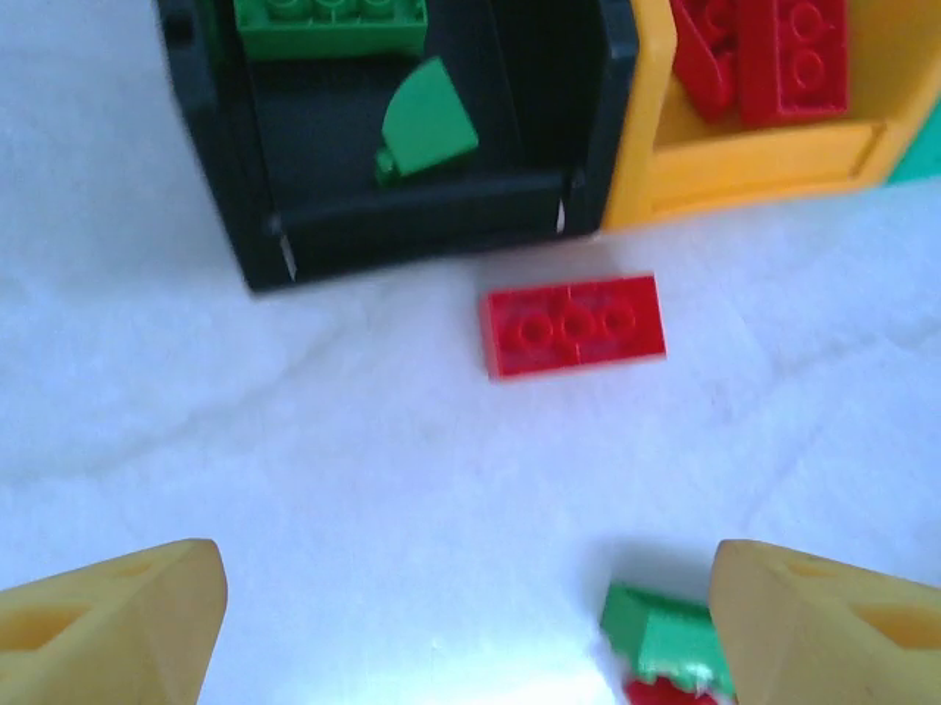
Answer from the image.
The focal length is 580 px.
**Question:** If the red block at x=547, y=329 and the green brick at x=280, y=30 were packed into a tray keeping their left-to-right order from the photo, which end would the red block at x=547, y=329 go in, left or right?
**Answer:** Right

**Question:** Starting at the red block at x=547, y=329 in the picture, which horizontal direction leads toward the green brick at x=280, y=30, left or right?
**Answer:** Left

